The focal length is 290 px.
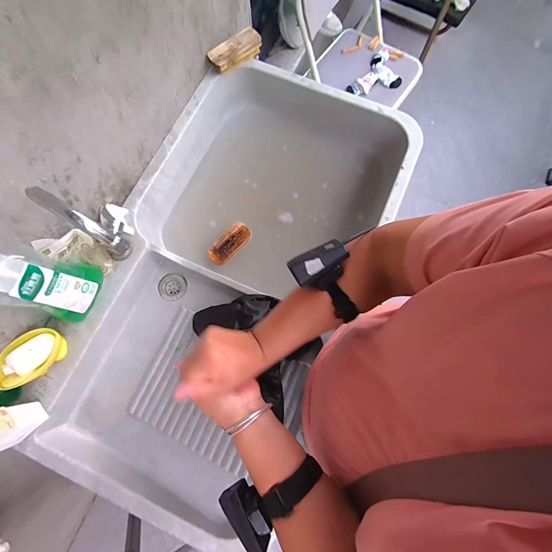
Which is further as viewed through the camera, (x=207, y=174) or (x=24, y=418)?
(x=207, y=174)

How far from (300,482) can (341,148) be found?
71.5cm

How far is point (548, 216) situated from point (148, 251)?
2.055 ft

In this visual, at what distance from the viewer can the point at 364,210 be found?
0.743 meters

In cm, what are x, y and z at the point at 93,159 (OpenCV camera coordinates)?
(-32.6, -20.8, 51.1)

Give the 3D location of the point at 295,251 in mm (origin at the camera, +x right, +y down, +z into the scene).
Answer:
(51, -64, 728)

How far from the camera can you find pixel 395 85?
98.9 cm

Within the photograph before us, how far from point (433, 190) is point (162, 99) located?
1.285 metres

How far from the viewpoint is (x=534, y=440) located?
6.39 inches

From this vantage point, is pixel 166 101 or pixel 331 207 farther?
pixel 331 207

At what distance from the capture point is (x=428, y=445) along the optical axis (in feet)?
0.767

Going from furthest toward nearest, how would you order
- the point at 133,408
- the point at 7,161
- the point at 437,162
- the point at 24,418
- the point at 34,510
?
1. the point at 437,162
2. the point at 34,510
3. the point at 133,408
4. the point at 24,418
5. the point at 7,161

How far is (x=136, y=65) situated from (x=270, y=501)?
0.687 metres

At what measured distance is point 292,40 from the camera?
1.050 meters

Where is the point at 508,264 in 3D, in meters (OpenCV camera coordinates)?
(0.155, -0.008, 0.190)

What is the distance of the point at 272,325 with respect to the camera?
36.2 centimetres

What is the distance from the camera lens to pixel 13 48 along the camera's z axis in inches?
13.34

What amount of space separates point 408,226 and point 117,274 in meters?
0.551

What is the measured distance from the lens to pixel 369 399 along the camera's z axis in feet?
0.990

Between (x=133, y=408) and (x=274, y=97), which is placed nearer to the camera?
(x=133, y=408)

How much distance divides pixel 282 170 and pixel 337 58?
633 millimetres

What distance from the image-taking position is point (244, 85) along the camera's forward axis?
70.8 cm

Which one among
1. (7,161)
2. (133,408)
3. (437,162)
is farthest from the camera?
(437,162)
